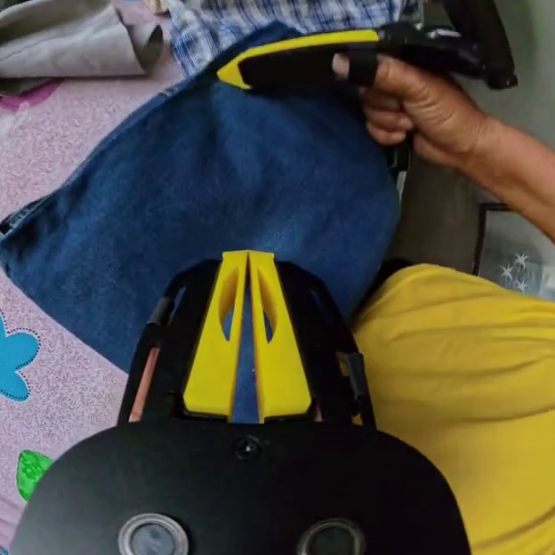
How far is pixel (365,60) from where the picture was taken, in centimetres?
10.9
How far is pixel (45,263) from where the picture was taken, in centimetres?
12.7
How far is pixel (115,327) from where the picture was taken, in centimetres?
15.2
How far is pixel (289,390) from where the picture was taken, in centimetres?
7.0
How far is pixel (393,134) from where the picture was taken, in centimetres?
16.9
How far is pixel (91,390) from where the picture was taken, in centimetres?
17.1
